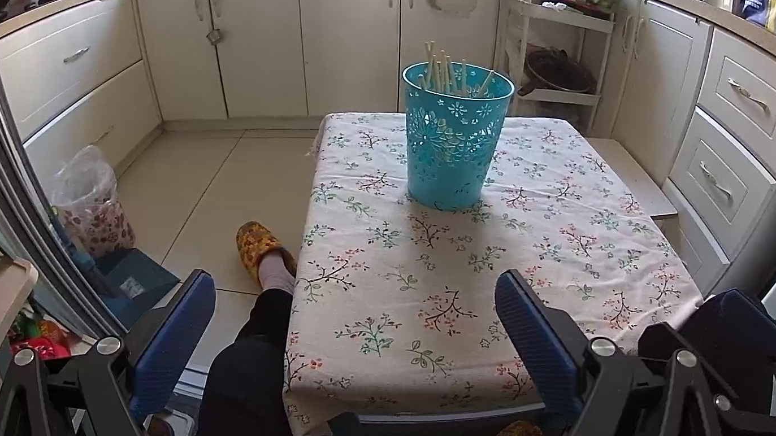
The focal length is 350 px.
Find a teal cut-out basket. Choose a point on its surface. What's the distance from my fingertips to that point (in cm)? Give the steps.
Where the fingertips would meet: at (351, 266), depth ~ 13.1 cm
Teal cut-out basket: at (451, 133), depth ~ 36.1 cm
Ahead = object depth - fingertip depth = 36.1 - 13.1 = 23.0 cm
Right of the fingertips ~ 10.6 cm
Down from the fingertips ~ -8.0 cm
Total distance = sqrt(ahead**2 + right**2 + down**2) = sqrt(23.0**2 + 10.6**2 + (-8.0)**2) = 26.6 cm
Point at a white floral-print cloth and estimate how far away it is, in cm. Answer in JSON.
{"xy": [394, 326], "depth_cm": 29.6}
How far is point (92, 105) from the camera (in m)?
1.014
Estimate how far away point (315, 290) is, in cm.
33.1
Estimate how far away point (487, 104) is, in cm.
33.6
